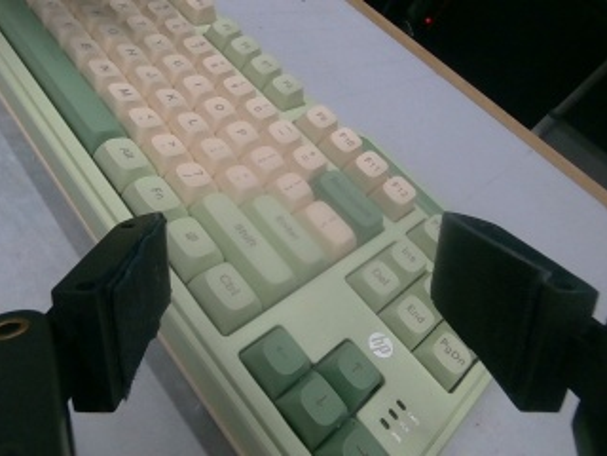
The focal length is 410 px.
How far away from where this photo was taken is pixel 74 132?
0.168m

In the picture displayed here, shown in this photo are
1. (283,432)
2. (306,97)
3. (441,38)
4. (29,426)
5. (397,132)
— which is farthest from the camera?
(441,38)

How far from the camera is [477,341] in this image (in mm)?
88

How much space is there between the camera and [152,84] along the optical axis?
194 mm

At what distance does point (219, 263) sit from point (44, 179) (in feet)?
0.300

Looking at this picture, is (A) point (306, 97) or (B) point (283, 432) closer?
(B) point (283, 432)

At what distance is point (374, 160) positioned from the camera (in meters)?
0.210

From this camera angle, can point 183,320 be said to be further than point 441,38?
No

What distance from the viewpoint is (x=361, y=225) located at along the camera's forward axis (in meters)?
0.184

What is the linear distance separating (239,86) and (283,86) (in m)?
0.025

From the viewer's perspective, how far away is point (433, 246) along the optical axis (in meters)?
0.193

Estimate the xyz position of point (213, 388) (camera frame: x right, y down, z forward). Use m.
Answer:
(-0.030, 0.052, 0.133)

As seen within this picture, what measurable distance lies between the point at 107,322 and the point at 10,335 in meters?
0.014

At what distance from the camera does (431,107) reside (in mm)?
375

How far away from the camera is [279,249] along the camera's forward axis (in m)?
0.164

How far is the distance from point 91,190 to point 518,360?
0.148 metres

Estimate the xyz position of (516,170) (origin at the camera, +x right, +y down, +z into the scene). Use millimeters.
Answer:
(179, -49, 363)
